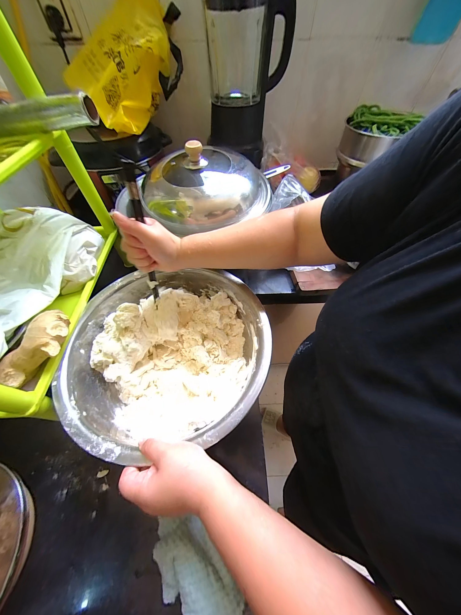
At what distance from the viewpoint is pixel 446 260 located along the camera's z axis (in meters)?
0.145

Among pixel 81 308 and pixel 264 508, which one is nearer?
pixel 264 508

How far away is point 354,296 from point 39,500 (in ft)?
1.682

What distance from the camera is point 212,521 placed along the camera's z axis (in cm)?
19.5

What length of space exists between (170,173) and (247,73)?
1.211 feet

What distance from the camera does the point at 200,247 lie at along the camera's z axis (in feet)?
1.038

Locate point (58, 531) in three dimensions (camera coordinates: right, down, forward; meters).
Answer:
(-0.241, 0.314, 0.284)

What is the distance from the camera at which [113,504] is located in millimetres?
302

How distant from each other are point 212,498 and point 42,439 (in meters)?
0.339

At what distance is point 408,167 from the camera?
6.98 inches

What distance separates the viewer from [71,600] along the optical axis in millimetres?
247

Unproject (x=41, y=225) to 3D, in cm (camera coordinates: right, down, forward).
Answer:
(-37.6, -16.3, 40.4)

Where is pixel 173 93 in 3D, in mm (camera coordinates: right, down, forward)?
(-169, -632, 598)

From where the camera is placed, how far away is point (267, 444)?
101.9cm

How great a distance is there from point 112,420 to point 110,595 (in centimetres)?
19.4

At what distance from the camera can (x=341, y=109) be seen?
72.6cm

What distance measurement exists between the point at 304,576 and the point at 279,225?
0.364 m

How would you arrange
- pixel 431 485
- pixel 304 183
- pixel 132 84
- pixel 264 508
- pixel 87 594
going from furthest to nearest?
1. pixel 304 183
2. pixel 132 84
3. pixel 87 594
4. pixel 264 508
5. pixel 431 485

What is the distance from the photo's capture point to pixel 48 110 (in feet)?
0.950

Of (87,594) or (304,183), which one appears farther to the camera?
(304,183)

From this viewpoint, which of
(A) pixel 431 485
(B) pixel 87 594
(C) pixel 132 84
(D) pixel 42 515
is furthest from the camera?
(C) pixel 132 84

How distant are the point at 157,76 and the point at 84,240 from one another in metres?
0.500

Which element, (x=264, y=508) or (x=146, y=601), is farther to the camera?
(x=146, y=601)
